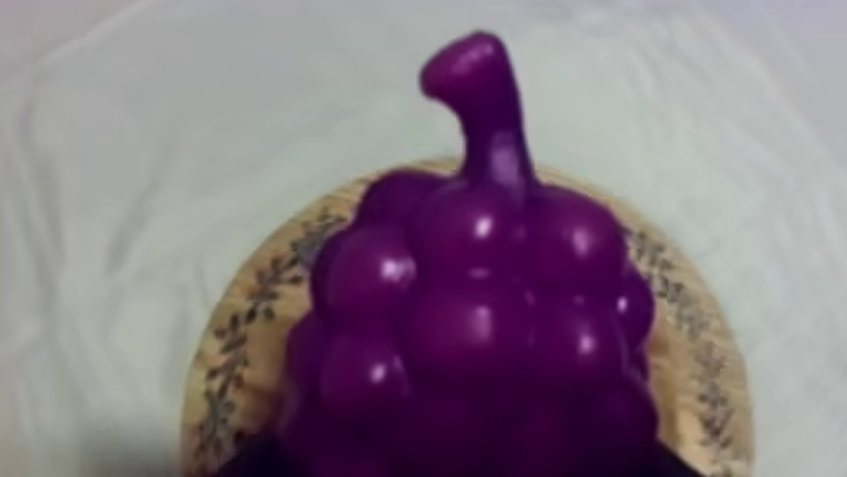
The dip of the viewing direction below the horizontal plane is 69 degrees.
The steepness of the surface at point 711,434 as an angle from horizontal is 9 degrees.
